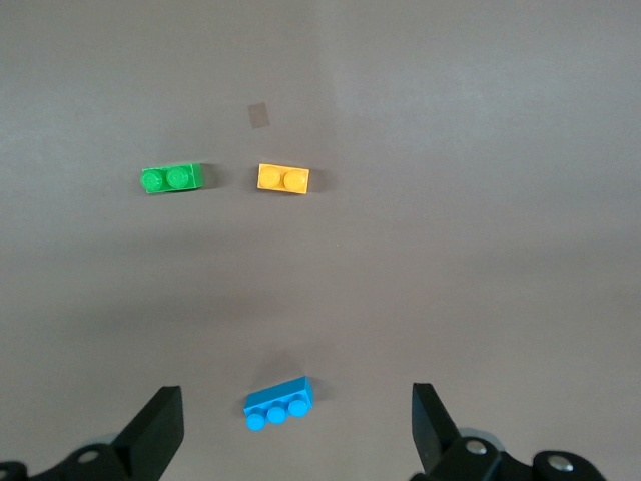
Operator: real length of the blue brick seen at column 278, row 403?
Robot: 0.101m
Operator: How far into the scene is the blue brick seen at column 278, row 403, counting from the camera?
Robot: 0.548m
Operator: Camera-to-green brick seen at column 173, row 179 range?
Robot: 0.468m
